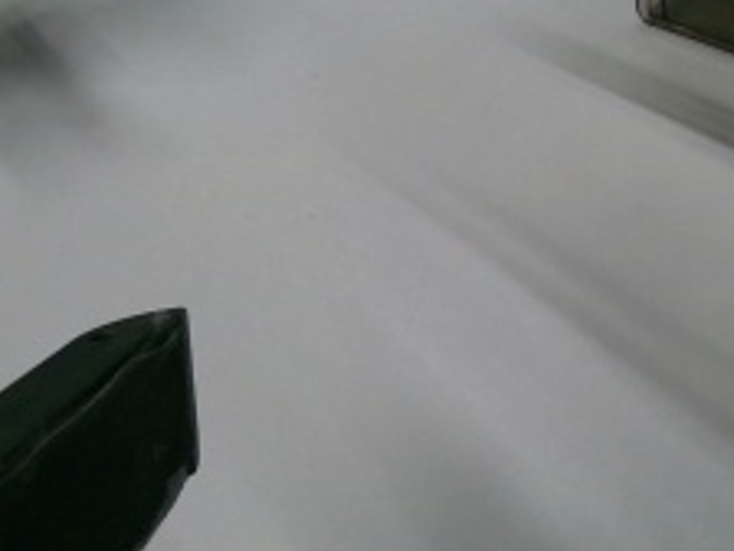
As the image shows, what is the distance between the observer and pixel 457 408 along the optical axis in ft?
0.545

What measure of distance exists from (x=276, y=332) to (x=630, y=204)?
10.2 cm

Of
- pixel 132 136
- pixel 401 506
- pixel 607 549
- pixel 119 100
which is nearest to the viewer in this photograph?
pixel 607 549

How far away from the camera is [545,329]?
0.170 metres

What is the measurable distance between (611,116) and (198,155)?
146mm

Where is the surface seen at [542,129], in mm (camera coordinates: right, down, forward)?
(54, -45, 214)

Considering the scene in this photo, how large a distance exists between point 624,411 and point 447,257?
67 millimetres

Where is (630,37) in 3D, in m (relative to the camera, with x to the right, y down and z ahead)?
(0.087, -0.079, 0.226)

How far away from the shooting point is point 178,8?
34.8 cm

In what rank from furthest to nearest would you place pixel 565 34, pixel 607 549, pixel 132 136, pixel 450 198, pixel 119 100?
pixel 119 100 > pixel 132 136 > pixel 565 34 > pixel 450 198 > pixel 607 549

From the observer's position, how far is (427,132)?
0.231 m

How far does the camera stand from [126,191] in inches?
10.53

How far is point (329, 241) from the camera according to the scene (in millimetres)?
215

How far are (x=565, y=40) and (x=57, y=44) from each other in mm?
253

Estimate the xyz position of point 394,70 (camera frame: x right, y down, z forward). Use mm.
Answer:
(11, -74, 259)

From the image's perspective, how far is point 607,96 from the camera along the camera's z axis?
212 millimetres

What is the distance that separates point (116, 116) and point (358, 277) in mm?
156

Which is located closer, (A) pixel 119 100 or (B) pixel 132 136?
(B) pixel 132 136

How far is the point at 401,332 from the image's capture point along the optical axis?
185mm

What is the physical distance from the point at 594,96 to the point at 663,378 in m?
0.101

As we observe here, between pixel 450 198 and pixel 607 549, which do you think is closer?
pixel 607 549

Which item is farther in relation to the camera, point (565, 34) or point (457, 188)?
point (565, 34)

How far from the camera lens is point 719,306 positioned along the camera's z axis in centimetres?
15.6
